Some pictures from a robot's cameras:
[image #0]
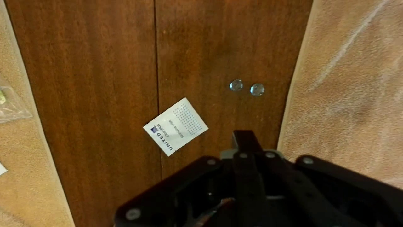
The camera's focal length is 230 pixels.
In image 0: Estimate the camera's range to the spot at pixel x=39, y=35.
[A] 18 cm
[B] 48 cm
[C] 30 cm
[C] 30 cm
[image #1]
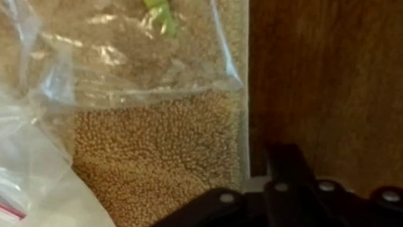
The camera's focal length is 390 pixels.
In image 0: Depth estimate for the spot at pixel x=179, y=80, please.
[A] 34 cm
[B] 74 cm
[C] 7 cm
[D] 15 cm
[A] 34 cm
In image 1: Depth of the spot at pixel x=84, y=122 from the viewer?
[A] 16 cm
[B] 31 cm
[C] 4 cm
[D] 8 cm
[A] 16 cm
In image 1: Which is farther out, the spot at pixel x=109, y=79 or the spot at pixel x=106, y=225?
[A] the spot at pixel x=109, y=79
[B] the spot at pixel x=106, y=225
[B] the spot at pixel x=106, y=225
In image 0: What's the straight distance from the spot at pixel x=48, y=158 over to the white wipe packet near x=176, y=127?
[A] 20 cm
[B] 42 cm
[A] 20 cm
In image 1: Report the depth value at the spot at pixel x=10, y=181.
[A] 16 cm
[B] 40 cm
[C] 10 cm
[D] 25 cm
[A] 16 cm
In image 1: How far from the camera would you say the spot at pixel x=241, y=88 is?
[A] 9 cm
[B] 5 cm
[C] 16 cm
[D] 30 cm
[C] 16 cm
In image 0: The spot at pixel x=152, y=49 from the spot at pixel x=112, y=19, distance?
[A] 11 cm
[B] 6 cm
[B] 6 cm
